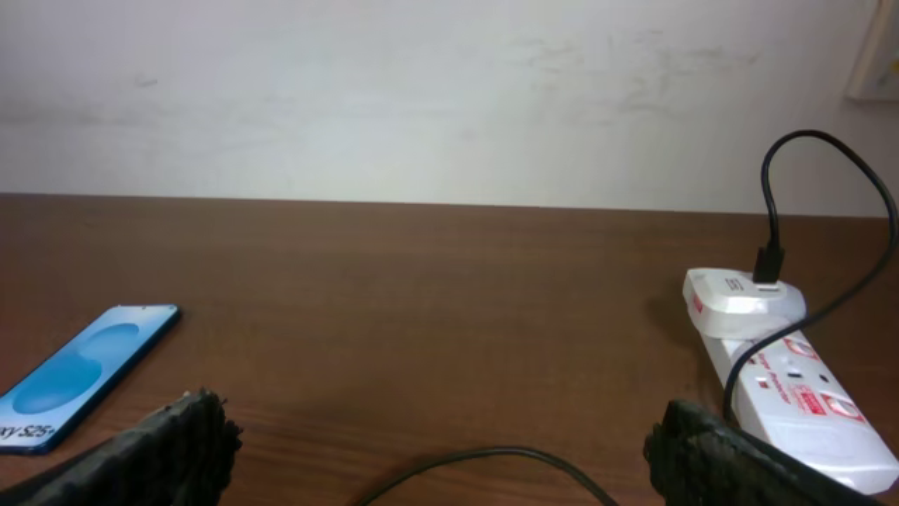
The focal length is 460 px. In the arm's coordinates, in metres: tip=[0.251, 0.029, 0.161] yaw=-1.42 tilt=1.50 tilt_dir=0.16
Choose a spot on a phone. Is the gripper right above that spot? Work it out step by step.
Phone: at (87, 368)
Going straight down, the gripper lands: below the picture
Error right in the picture ≈ -0.298 m
Error up in the picture ≈ 0.204 m
Picture right, in the arm's axes = (cos(yaw), sin(yaw)) = (cos(-1.42), sin(-1.42)) = (0.150, -0.989)
Picture up, in the arm's axes = (-sin(yaw), cos(yaw)) = (0.989, 0.150)
Move = error right × picture right + error up × picture up = -0.298 × (0.150, -0.989) + 0.204 × (0.989, 0.150) = (0.157, 0.325) m
Target = tip + move = (0.251, 0.029) + (0.157, 0.325) = (0.408, 0.354) m
Length of the move = √(0.157² + 0.325²) = 0.361 m
Lined up (within 0.02 m)? 0.361 ≥ 0.02, so no
